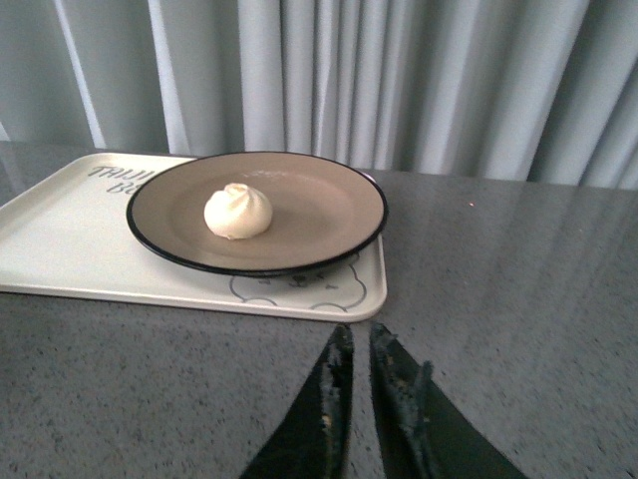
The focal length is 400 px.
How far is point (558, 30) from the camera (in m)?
0.462
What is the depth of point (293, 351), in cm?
27.7
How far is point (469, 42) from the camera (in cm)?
47.1
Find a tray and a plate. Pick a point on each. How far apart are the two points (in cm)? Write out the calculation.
Tray: pixel (70, 244), depth ~ 37.6 cm
Plate: pixel (329, 209), depth ~ 39.8 cm
Offset across the image ~ 25.1 cm
Depth offset = 39.8 - 37.6 = 2.2 cm
Total distance = sqrt(offset across the image**2 + depth offset**2) = sqrt(25.1**2 + 2.2**2) = 25.2 cm
